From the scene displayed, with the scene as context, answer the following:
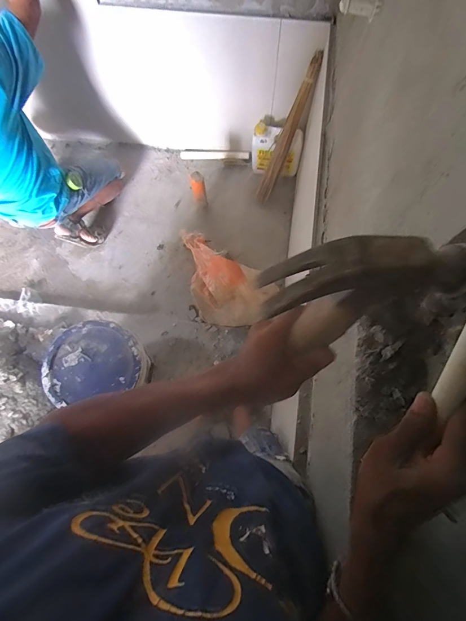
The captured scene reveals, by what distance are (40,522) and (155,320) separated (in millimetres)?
1165

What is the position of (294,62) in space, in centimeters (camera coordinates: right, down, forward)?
(21.1, -85.7, 112.3)

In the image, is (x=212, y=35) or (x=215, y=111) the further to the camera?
(x=215, y=111)

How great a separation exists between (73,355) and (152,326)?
15.00 inches

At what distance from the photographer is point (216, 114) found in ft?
4.65

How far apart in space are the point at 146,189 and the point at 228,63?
61.3cm

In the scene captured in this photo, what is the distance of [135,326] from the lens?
1.36 metres

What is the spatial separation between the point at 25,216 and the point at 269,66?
1047mm

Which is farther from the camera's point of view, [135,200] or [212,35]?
[135,200]

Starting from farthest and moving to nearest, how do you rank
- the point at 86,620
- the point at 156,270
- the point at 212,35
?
1. the point at 156,270
2. the point at 212,35
3. the point at 86,620

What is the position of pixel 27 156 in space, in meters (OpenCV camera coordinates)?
(-0.666, -0.500, 1.056)

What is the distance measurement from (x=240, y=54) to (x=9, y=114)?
78.9 cm

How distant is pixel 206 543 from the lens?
0.27m

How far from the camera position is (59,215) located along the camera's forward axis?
1.28 m

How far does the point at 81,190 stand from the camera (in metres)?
1.30

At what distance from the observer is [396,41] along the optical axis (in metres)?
0.45

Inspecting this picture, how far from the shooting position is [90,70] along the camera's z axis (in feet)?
4.28

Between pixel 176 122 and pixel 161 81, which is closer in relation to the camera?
pixel 161 81

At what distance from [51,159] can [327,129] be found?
3.091 ft

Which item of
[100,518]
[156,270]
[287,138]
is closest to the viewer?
[100,518]

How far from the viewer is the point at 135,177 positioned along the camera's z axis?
153.3 centimetres

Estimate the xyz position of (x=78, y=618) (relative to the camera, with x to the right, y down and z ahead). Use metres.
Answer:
(-0.083, 0.165, 0.174)

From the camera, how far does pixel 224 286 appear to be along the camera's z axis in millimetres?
1178
